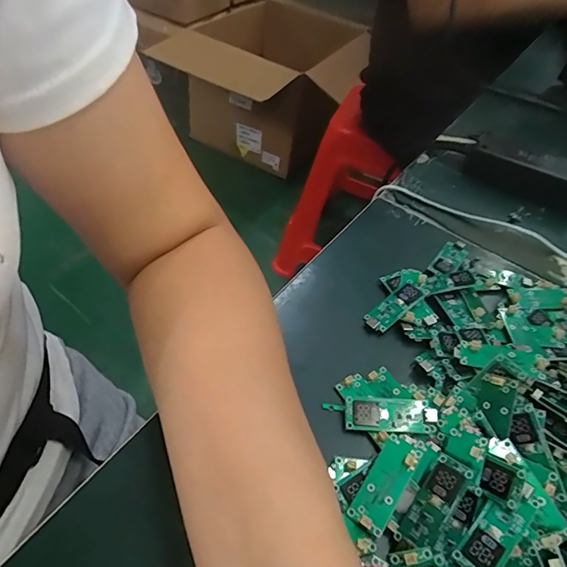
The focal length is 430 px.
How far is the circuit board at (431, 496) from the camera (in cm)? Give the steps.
Opposite edges: (455, 459), (417, 546)
Physical size ≈ 4.6 cm
Size in pixels = sqrt((455 - 417)^2 + (546 - 459)^2) = 95 px
Depth = focal length * physical size / size in pixels = 430 * 4.6 / 95 = 20.8 cm
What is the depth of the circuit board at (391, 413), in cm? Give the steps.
Opposite edges: (344, 413), (438, 418)
Physical size ≈ 5.4 cm
Size in pixels = sqrt((438 - 344)^2 + (418 - 413)^2) = 94 px
Depth = focal length * physical size / size in pixels = 430 * 5.4 / 94 = 24.7 cm
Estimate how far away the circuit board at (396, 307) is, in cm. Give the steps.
Opposite edges: (370, 328), (418, 286)
Physical size ≈ 4.5 cm
Size in pixels = sqrt((418 - 370)^2 + (328 - 286)^2) = 64 px
Depth = focal length * physical size / size in pixels = 430 * 4.5 / 64 = 30.2 cm
